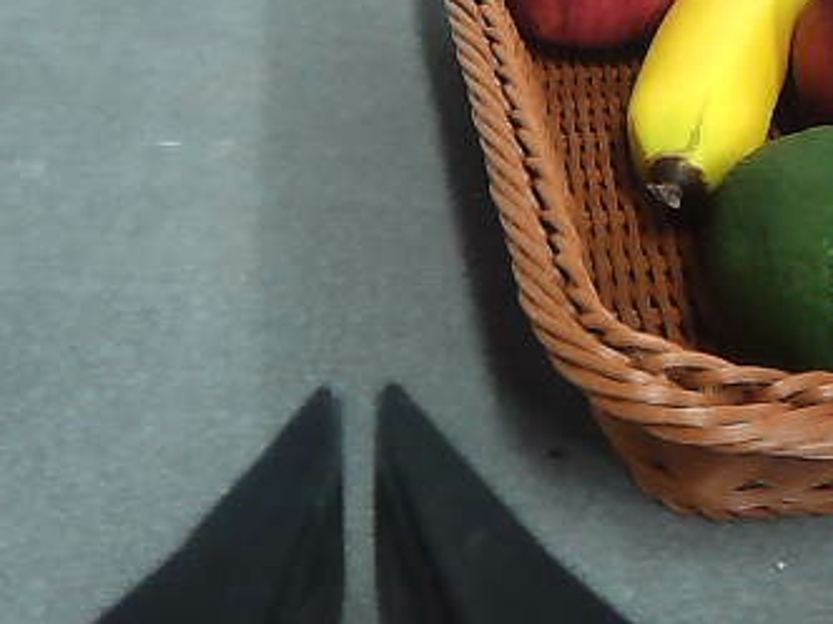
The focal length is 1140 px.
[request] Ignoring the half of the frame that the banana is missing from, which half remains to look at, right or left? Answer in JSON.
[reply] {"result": "right"}
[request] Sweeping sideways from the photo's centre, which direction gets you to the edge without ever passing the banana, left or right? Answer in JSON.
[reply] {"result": "left"}
